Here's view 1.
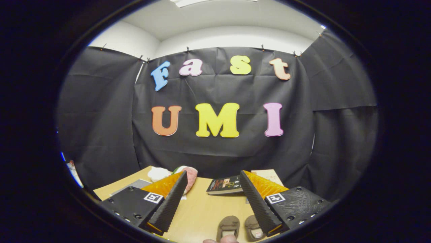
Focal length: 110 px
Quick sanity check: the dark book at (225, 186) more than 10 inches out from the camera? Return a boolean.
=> True
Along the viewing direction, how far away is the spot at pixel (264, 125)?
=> ~32.0 inches.
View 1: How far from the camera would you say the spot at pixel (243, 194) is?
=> ~20.9 inches.
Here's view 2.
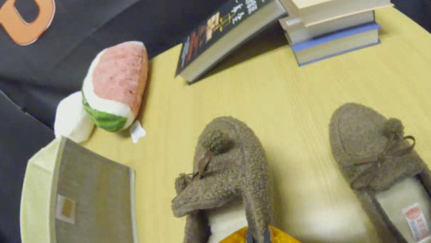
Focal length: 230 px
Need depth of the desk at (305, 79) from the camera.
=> ~14.2 inches.
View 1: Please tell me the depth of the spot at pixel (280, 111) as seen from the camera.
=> ~31.5 inches.
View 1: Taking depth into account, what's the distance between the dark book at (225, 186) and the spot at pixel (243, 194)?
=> ~5.6 inches.
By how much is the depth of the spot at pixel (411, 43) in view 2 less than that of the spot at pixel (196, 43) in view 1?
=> 24.9 inches.
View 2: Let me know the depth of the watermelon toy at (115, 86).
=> ~18.8 inches.
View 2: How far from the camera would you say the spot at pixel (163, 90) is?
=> ~21.8 inches.
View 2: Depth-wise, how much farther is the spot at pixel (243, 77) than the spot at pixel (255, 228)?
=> ~12.4 inches.
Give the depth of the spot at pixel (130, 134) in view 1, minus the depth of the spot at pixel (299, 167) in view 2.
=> 23.6 inches.
